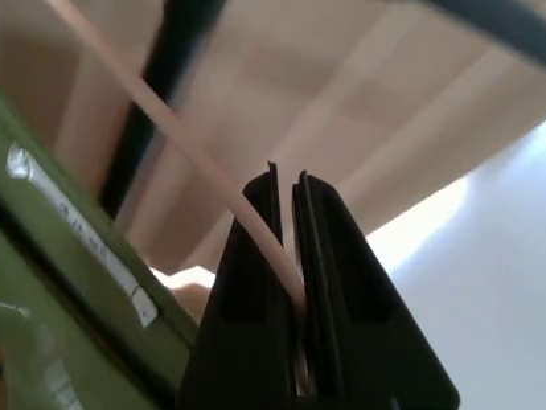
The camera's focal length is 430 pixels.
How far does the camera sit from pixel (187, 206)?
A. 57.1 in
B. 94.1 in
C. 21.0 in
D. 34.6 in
D
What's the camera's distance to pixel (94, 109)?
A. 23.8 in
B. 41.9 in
A
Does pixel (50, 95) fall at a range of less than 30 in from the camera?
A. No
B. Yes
B
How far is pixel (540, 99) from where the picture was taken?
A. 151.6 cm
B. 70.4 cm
B
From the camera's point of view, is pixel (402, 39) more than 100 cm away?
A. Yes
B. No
B
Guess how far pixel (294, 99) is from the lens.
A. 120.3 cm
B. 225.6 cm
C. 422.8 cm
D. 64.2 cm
D
